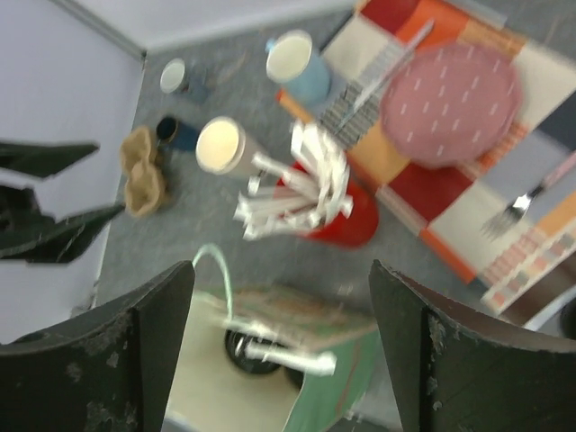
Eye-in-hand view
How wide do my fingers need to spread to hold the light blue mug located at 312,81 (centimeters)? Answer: 8.2 cm
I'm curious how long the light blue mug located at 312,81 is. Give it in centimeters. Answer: 12.7 cm
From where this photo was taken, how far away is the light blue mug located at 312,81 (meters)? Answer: 0.588 m
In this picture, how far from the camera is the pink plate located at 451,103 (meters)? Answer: 0.530 m
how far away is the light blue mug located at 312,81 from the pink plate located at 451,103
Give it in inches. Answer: 8.7 in
